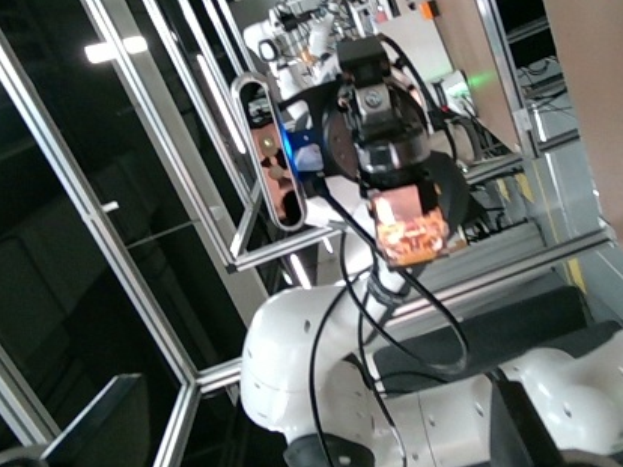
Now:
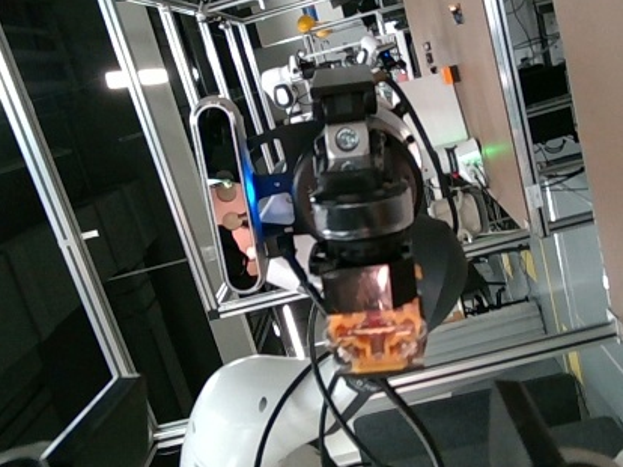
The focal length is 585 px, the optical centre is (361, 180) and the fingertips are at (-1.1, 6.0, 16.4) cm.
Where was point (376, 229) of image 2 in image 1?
[405, 161]
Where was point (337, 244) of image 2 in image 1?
[378, 175]
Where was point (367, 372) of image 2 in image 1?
[409, 264]
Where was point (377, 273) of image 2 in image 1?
[408, 192]
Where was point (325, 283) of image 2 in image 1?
[372, 204]
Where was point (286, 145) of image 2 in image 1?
[311, 105]
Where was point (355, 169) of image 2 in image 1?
[383, 120]
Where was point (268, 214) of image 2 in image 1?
[301, 164]
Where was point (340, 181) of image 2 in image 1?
[376, 131]
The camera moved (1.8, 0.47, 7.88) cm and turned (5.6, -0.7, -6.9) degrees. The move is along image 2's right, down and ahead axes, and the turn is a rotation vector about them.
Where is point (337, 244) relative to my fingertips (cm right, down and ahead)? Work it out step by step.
In image 1: (378, 175)
Lens distortion: small
Without the rotation = (378, 175) rotated by (-5.6, 0.7, 6.9) degrees = (382, 235)
Disparity in x = 382 - 337 = 45 px
Pixels from centre = 382 - 361 = 21 px
Depth = (focal length · move right - pixels from centre · move ahead) / disparity = (585 · 1.8 - 21 · 7.88) / 45 = (1053 - 165.48) / 45 = 887.52 / 45 = 19.7 cm
Right of the camera = (x - centre x) · depth / focal length = (337 - 361) · 19.7 / 585 = -0.8 cm
Down from the camera = (y - centre y) · depth / focal length = (244 - 180) · 19.7 / 585 = 2.2 cm
Offset = (right, down, depth) - fingertips = (-0.8, 2.2, 19.7) - (-1.1, 6.0, 16.4) = (0.3, -3.8, 3.3) cm
If I closed now, would that point be between the fingertips? no
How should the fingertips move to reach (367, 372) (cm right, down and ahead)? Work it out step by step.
In image 1: (409, 264)
Lens distortion: small
Without the rotation = (409, 264) rotated by (-5.6, 0.7, 6.9) degrees = (403, 329)
Disparity in y = 329 - 372 = -43 px
Pixels from centre = 329 - 180 = 149 px
Depth = (focal length · move down - pixels from centre · move ahead) / disparity = (585 · 0.47 - 149 · 7.88) / (-43) = (274.95 - 1174.12) / (-43) = -899.17 / (-43) = 20.9 cm
Right of the camera = (x - centre x) · depth / focal length = (367 - 361) · 20.9 / 585 = 0.2 cm
Down from the camera = (y - centre y) · depth / focal length = (372 - 180) · 20.9 / 585 = 6.9 cm
Offset = (right, down, depth) - fingertips = (0.2, 6.9, 20.9) - (-1.1, 6.0, 16.4) = (1.3, 0.9, 4.5) cm
If I closed now, would that point be between the fingertips? no
